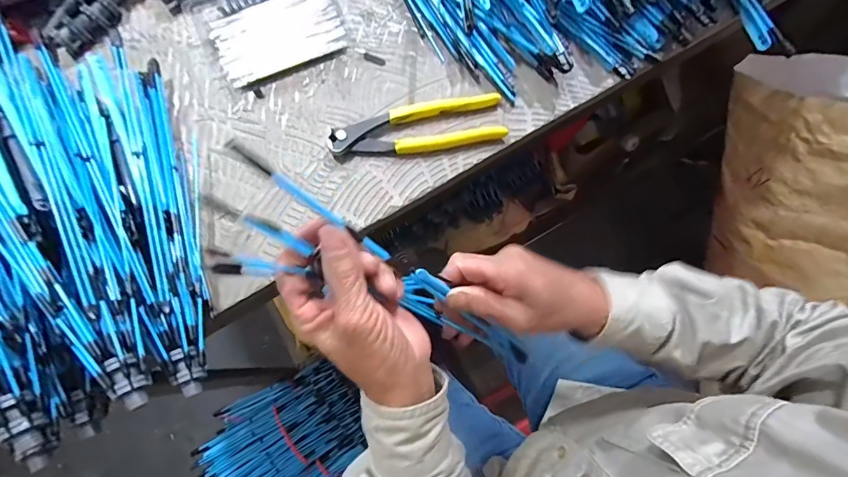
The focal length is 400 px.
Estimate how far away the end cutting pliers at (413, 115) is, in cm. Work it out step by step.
Edges: (329, 150), (497, 93)
Real span across the line of sight ≈ 16.9 cm
Apparent span = √((497 - 329)² + (150 - 93)²) = 177 px
Depth = focal length × real span / apparent span = 400 × 16.9 / 177 = 38.2 cm
